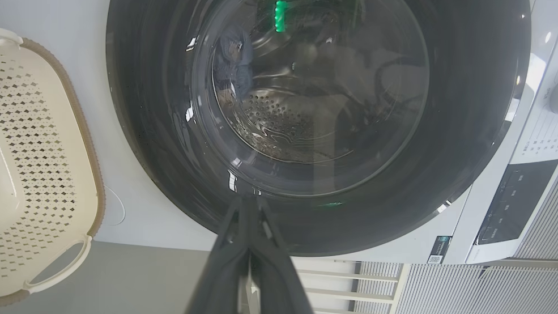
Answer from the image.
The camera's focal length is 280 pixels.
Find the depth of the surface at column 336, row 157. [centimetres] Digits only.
39.7
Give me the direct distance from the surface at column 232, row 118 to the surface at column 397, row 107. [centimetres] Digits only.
21.5
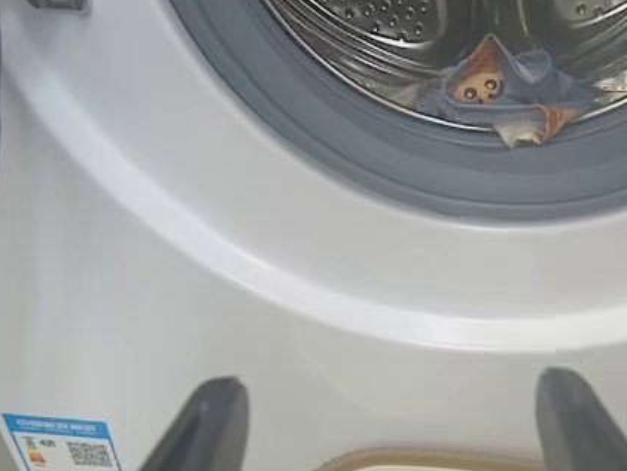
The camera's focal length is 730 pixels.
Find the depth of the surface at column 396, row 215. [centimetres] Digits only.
37.4
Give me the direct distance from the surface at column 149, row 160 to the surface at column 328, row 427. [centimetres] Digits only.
20.0
